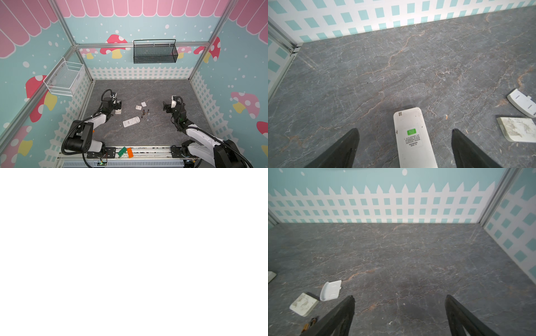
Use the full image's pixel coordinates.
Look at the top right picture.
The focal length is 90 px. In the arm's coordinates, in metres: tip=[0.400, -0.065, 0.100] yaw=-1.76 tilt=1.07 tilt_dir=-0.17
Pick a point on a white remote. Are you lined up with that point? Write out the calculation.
White remote: pixel (412, 138)
Where the gripper would land if lowered straight down: (404, 141)
Offset right in the picture ≈ 0.014 m
Offset up in the picture ≈ 0.005 m
Picture right, in the arm's axes = (cos(yaw), sin(yaw)) = (cos(-1.76), sin(-1.76)) = (-0.188, -0.982)
Picture up, in the arm's axes = (-sin(yaw), cos(yaw)) = (0.982, -0.188)
Move = offset right · picture right + offset up · picture up = 0.014 · (-0.188, -0.982) + 0.005 · (0.982, -0.188) = (0.002, -0.015) m
Target = tip + move = (0.400, -0.065) + (0.002, -0.015) = (0.402, -0.080) m
Distance to move = √(0.002² + (-0.015)²) = 0.015 m
Lined up (within 0.02 m)? 0.015 < 0.02, so yes
